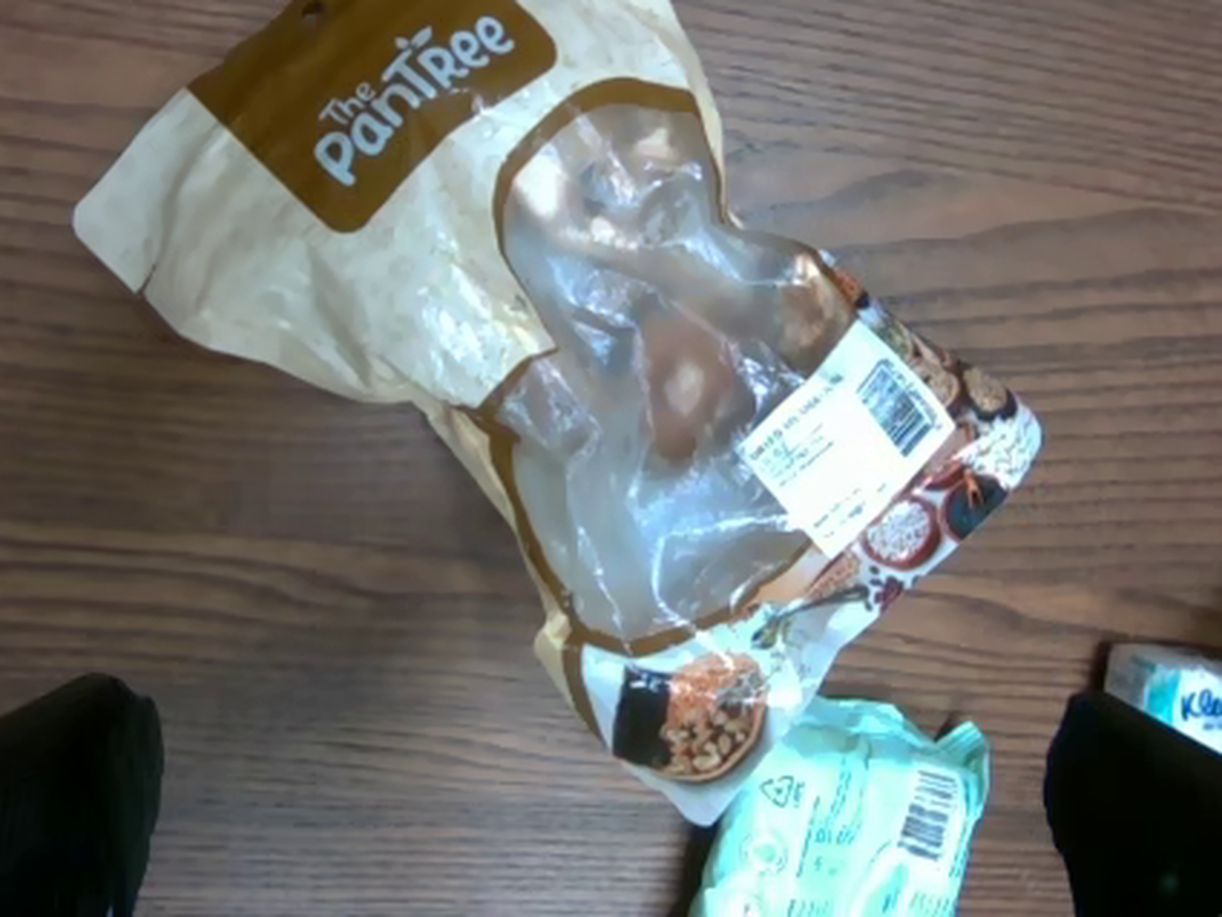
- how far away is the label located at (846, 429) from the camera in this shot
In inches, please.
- Around 9.1 inches.
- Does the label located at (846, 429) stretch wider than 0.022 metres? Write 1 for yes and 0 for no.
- 1
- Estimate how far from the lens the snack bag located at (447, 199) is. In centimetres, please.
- Around 20.2 centimetres.
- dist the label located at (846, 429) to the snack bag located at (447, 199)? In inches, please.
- Around 4.4 inches.
